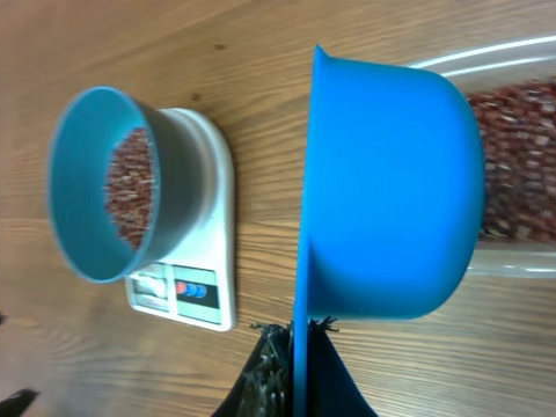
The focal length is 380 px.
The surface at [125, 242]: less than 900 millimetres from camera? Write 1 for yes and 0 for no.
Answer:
1
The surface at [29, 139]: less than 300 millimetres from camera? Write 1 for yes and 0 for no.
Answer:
0
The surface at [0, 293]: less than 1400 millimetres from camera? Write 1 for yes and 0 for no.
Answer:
1
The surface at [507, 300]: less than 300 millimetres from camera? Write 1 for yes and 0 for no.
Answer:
1
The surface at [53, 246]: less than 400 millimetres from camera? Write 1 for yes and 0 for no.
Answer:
0
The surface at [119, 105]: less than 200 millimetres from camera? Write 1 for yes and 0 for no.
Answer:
0
